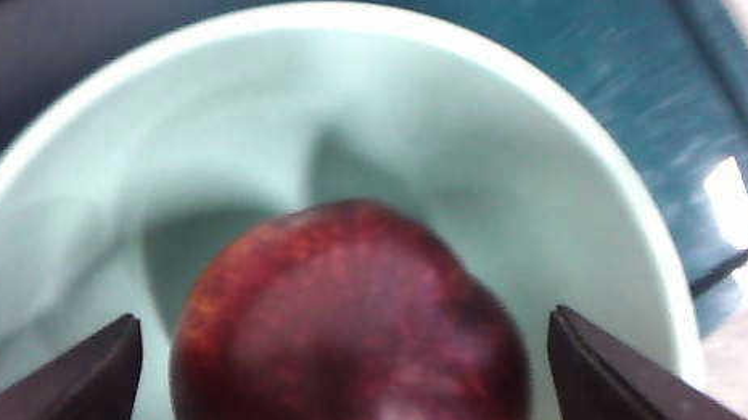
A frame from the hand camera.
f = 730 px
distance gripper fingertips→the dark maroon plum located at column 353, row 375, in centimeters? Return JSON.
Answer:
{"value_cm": 1.7}
